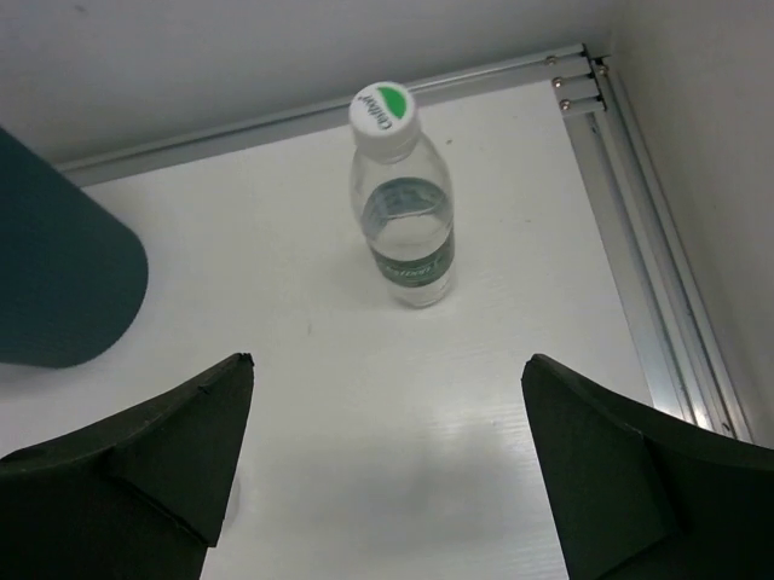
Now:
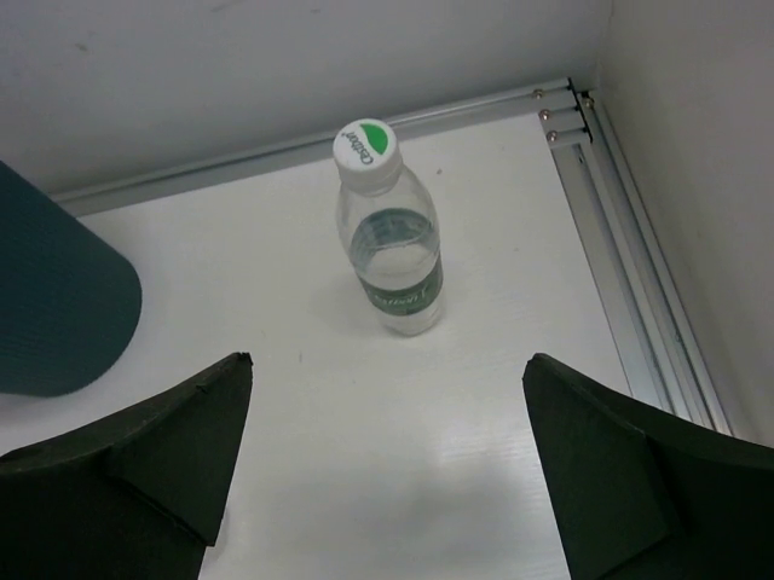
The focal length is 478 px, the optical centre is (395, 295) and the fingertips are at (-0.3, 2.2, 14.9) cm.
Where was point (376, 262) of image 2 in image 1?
[388, 232]
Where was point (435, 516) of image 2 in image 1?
[437, 496]
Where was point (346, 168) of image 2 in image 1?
[363, 133]
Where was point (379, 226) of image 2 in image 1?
[390, 196]
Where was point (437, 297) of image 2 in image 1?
[448, 269]
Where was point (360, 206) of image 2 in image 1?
[375, 173]
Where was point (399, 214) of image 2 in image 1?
[412, 184]
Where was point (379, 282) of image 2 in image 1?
[390, 252]
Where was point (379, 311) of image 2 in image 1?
[389, 282]
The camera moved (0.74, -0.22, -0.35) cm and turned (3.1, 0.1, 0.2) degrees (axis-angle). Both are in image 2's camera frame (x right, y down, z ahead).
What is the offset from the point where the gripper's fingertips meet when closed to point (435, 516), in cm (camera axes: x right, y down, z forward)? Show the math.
Match in image 1: (437, 496)
Lens distortion: too large to triangulate
Depth by eye: about 36.8 cm
Right of the camera: about 3.1 cm
Down from the camera: about 17.2 cm
From the fingertips = (right, down, depth) - fingertips = (3.1, 17.2, 36.8) - (-0.3, 2.2, 14.9) = (3.4, 15.0, 21.9) cm
Between the fingers? no
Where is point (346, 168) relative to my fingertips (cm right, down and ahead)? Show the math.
Match in image 1: (363, 133)
Lens distortion: small
Without the rotation = (363, 133) rotated by (-3.1, -0.1, -0.2) degrees = (362, 161)
Shift in x = 362 - 346 = 16 px
Pixels from centre = 362 - 395 = -33 px
Depth = (focal length * move right - pixels from centre * move ahead) / shift = (478 * 0.74 - (-33) * (-0.35)) / 16 = (353.72 - 11.55) / 16 = 342.17 / 16 = 21.4 cm
Right of the camera = (x - centre x) * depth / focal length = (346 - 395) * 21.4 / 478 = -2.2 cm
Down from the camera = (y - centre y) * depth / focal length = (168 - 295) * 21.4 / 478 = -5.7 cm
From the fingertips = (right, down, depth) - fingertips = (-2.2, -5.7, 21.4) - (-0.3, 2.2, 14.9) = (-1.9, -7.9, 6.5) cm
Between the fingers? no
